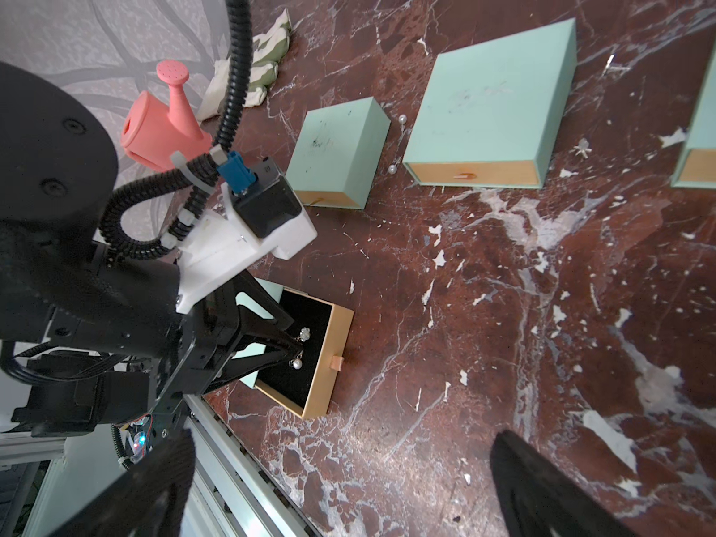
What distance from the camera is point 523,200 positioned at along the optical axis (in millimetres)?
218

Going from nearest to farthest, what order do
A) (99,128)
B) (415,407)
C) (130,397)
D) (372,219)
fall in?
(99,128), (415,407), (372,219), (130,397)

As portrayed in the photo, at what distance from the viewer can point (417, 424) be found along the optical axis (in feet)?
0.708

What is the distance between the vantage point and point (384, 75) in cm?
33.3

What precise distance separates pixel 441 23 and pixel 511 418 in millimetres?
332

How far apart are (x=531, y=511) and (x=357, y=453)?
177 mm

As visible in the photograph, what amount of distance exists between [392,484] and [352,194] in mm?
219

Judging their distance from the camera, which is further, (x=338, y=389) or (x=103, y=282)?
(x=338, y=389)

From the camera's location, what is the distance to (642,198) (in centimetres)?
18.3

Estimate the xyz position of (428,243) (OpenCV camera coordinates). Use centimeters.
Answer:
(5.6, -1.9, 25.0)

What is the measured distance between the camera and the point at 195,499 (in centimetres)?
31.4

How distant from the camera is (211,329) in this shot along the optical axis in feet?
0.551

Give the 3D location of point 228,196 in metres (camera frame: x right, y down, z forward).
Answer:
(-0.070, -0.036, 0.159)

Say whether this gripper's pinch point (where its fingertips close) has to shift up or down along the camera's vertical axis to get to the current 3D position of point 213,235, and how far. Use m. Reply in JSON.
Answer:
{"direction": "up", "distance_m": 0.068}

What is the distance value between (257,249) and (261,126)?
364mm

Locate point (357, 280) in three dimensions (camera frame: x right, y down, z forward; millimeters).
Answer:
(-2, 11, 280)

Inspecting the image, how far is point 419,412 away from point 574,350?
10.3 cm

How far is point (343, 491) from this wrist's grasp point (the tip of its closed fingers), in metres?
0.176

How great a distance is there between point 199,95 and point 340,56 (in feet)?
1.531

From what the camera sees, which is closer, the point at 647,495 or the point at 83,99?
the point at 647,495

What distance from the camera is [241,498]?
28.5 centimetres

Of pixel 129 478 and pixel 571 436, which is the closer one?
pixel 129 478

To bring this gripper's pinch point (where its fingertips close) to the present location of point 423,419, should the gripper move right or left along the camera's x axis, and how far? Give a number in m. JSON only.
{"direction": "right", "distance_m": 0.051}

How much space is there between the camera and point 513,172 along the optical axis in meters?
0.205

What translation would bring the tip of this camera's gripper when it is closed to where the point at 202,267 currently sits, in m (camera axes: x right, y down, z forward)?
(-0.085, -0.052, 0.075)

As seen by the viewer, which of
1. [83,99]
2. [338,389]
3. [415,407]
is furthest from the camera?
[83,99]

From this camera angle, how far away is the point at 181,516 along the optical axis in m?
0.084
